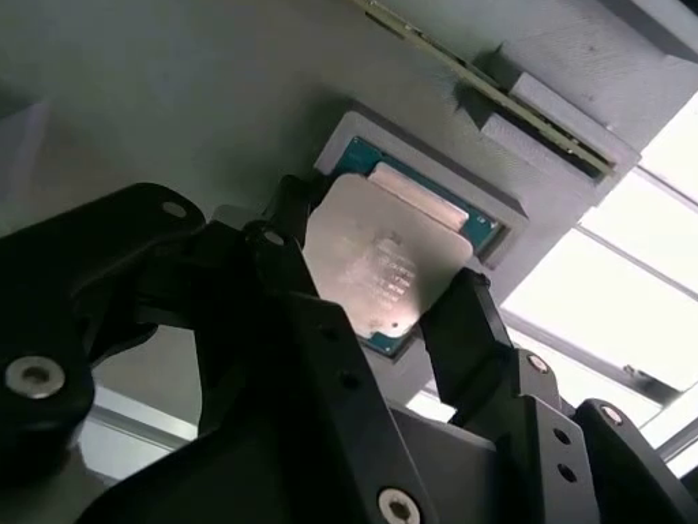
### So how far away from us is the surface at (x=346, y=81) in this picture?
That's 13.8 centimeters.

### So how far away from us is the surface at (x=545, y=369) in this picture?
That's 11.9 centimeters.

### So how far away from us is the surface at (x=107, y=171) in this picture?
That's 15.1 centimeters.

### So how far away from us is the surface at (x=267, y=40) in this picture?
That's 13.4 centimeters.

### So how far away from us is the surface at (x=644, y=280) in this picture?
That's 17.6 centimeters.

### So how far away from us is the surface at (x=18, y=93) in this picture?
That's 14.0 centimeters.

